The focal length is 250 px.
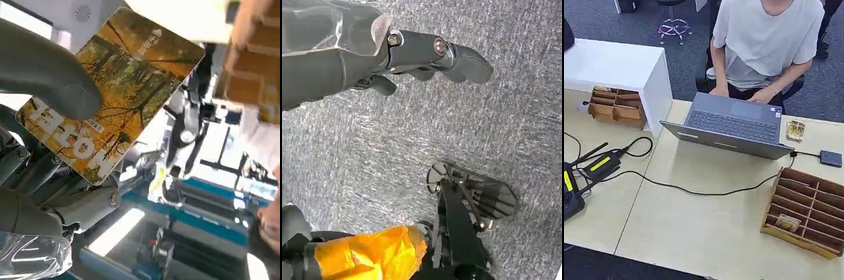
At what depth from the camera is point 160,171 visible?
2210 mm

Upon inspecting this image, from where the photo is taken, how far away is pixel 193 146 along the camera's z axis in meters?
1.955

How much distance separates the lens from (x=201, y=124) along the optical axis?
6.391 ft

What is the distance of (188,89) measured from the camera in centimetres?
191.3

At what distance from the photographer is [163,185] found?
7.215 feet
